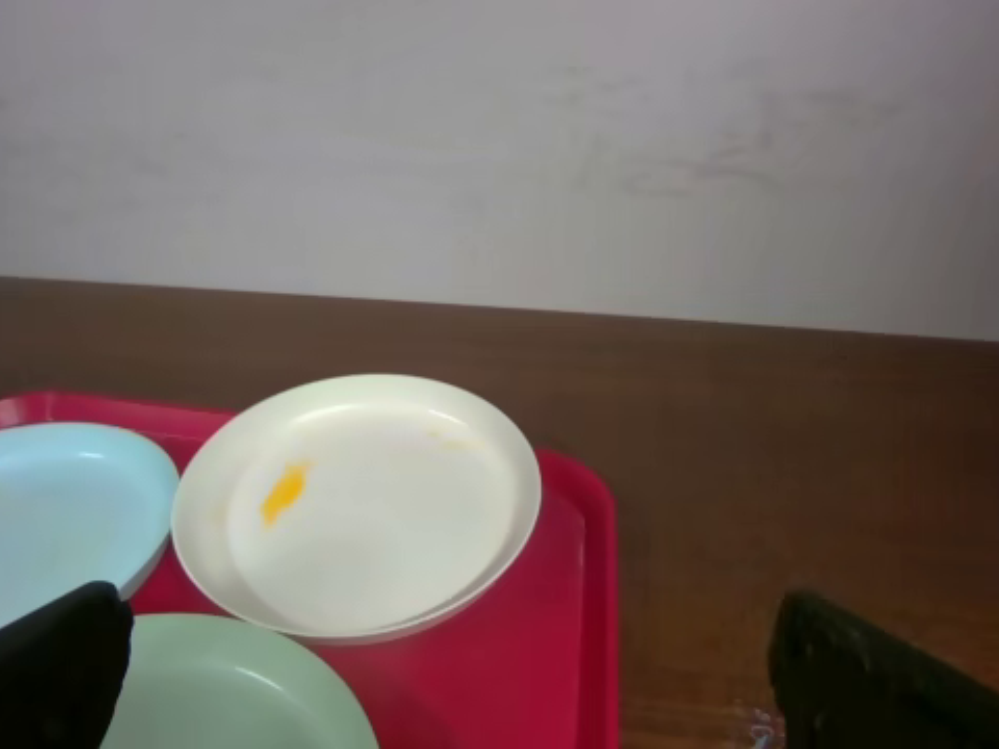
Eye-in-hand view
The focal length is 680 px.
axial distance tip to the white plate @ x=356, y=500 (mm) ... 233
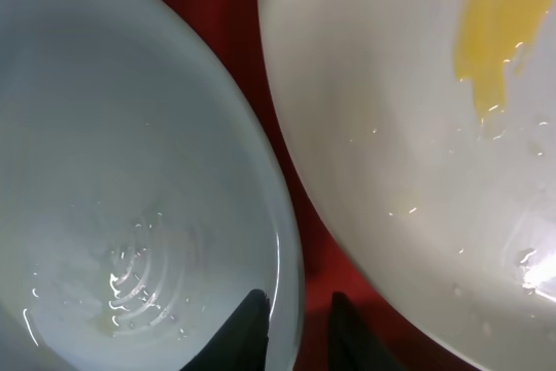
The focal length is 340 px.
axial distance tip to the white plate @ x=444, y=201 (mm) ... 10
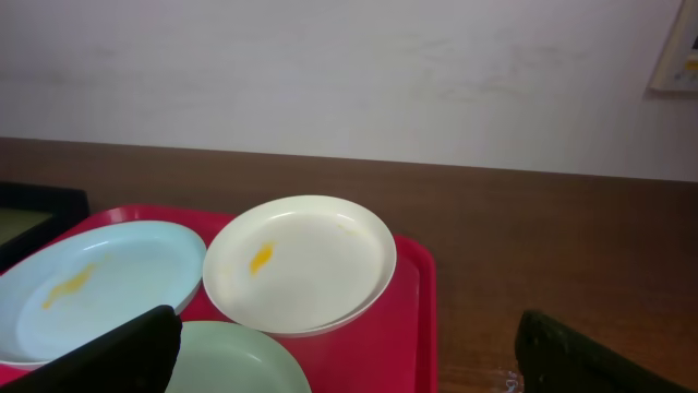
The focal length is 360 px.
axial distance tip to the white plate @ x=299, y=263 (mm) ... 232
